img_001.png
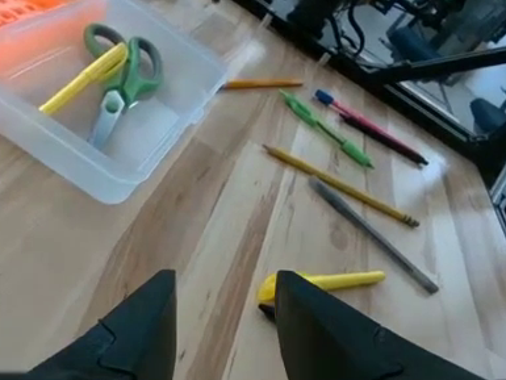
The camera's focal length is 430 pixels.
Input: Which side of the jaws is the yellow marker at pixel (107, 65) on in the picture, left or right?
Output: left
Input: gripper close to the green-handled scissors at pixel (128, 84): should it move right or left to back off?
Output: right
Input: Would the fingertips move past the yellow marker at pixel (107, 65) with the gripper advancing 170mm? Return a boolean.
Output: false
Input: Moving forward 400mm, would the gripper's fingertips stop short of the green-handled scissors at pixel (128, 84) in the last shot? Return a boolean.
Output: false
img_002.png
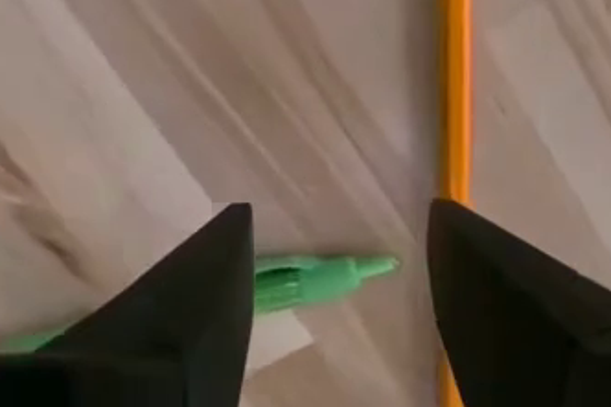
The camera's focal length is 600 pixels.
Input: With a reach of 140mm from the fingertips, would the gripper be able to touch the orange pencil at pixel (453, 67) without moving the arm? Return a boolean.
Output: true
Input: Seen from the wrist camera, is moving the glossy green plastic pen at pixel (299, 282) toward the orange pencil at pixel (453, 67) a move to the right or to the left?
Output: right
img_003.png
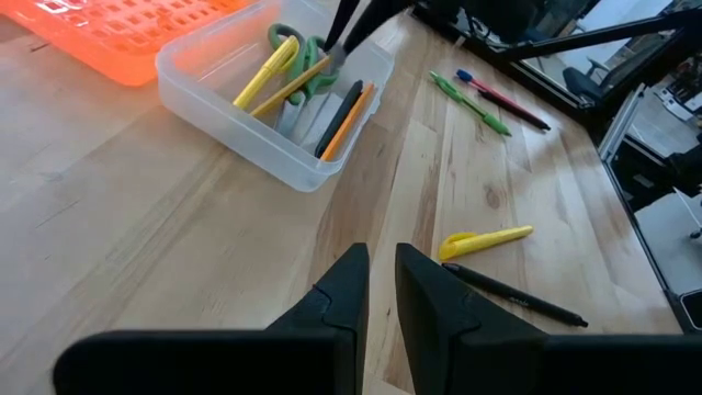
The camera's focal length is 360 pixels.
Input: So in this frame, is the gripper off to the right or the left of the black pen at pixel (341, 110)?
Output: right
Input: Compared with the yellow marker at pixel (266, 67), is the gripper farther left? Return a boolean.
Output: false
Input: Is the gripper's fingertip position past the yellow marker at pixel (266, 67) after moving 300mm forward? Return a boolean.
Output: true
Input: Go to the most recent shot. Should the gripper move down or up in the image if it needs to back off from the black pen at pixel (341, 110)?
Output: down
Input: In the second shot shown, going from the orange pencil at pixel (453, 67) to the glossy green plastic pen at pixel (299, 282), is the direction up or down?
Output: down
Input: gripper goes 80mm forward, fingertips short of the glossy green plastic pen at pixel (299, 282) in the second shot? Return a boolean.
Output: false
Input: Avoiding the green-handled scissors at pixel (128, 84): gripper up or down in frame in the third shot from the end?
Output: down
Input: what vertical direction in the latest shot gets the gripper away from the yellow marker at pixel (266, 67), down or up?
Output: down
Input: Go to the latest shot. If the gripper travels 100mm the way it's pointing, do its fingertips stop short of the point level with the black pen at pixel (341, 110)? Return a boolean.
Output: true
